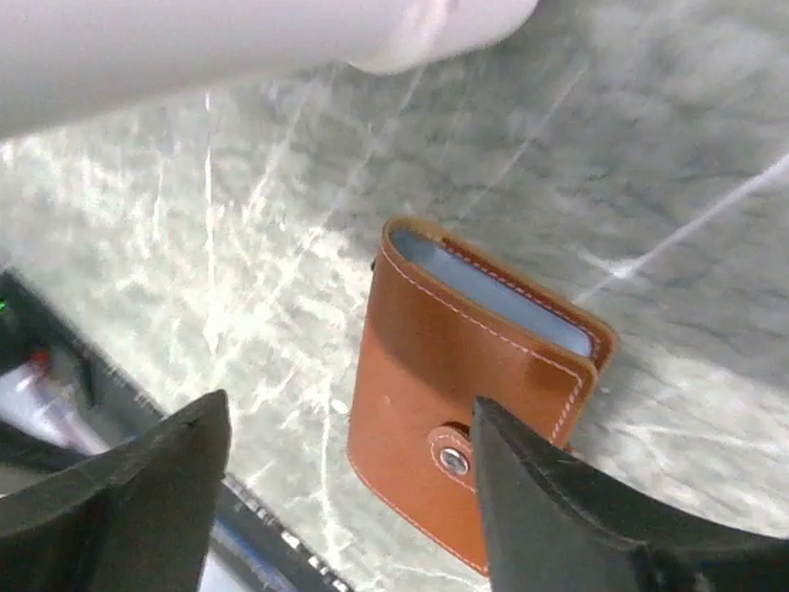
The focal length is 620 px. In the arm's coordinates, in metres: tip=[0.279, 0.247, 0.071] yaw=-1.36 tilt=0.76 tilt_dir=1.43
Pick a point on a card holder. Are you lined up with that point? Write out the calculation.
Card holder: pixel (473, 336)
Where the gripper would land if lowered straight down: (439, 338)
Error right in the picture: about 0.010 m
Error up in the picture: about 0.006 m
Picture right, in the arm's axes = (cos(yaw), sin(yaw)) = (cos(-1.36), sin(-1.36)) = (0.209, -0.978)
Picture up, in the arm's axes = (-sin(yaw), cos(yaw)) = (0.978, 0.209)
Move = error right * picture right + error up * picture up = 0.010 * (0.209, -0.978) + 0.006 * (0.978, 0.209) = (0.008, -0.009) m
New position = tip + move = (0.279, 0.247) + (0.008, -0.009) = (0.287, 0.238) m
Distance to move = sqrt(0.008^2 + (-0.009)^2) = 0.012 m
Lined up (within 0.02 m)? 0.012 < 0.02, so yes
